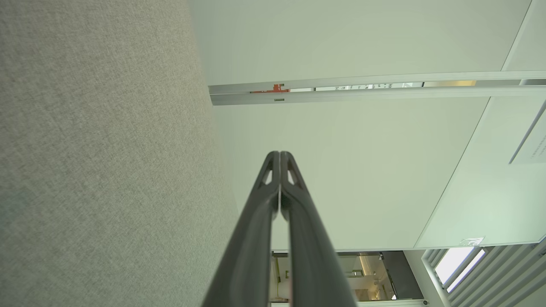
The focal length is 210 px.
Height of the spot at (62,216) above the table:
0 cm
